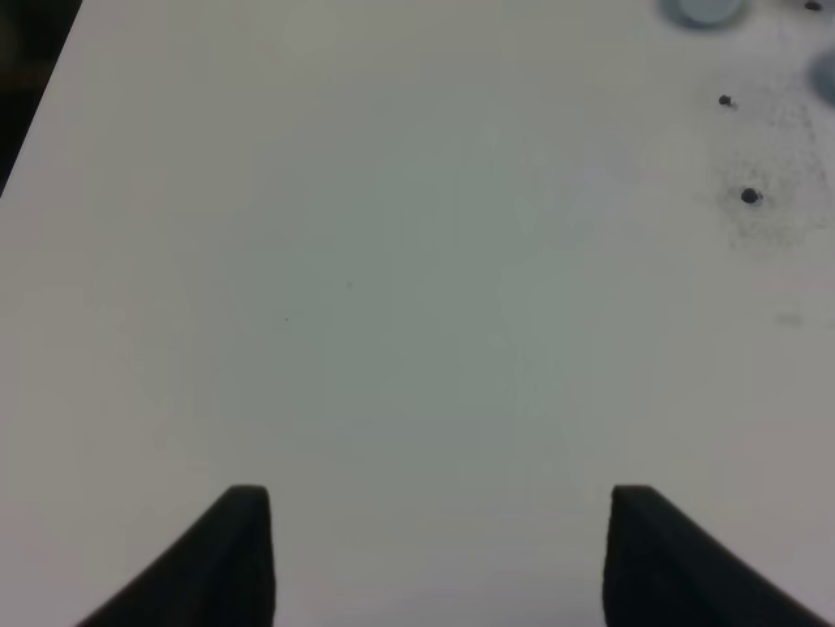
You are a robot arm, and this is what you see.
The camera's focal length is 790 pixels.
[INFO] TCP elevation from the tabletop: 22.0 centimetres
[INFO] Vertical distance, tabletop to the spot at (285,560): 0.0 centimetres
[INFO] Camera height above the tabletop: 34.1 centimetres
